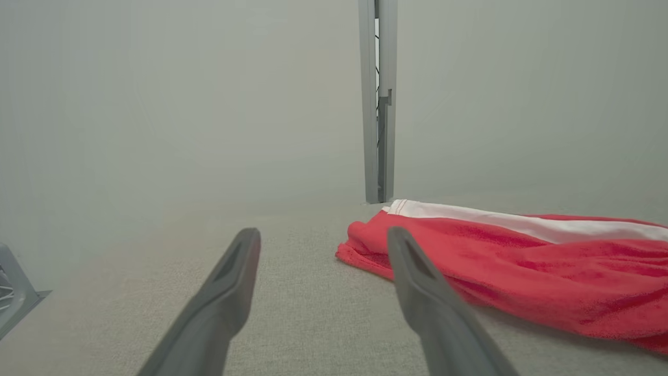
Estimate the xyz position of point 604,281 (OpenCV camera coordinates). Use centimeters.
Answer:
(20.0, 6.9, 22.7)

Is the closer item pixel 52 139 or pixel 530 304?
pixel 530 304

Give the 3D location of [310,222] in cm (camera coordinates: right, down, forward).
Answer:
(-3.2, 4.8, 44.4)

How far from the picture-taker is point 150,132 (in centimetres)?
69.9

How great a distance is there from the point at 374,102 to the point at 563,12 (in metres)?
0.423

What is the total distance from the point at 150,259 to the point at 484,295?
380 millimetres

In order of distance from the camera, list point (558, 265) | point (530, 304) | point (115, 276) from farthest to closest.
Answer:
point (115, 276)
point (558, 265)
point (530, 304)

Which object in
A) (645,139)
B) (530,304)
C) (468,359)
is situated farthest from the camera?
(645,139)

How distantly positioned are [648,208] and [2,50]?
114.0 cm

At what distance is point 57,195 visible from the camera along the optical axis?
0.732 m

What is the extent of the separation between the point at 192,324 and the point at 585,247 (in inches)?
13.22

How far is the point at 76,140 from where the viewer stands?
2.269 ft

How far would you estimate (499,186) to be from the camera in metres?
0.805

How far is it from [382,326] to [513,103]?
678 mm

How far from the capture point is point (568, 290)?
0.223 m

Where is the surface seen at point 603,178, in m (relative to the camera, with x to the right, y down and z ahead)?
(0.693, -0.026, 0.810)

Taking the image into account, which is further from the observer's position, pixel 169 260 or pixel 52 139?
pixel 52 139

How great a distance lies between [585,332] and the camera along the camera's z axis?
0.211 meters

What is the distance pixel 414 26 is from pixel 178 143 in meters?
0.559

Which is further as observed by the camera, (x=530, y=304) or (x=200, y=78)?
(x=200, y=78)

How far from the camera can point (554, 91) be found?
0.728 meters

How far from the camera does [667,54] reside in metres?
0.705

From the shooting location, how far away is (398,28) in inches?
26.35
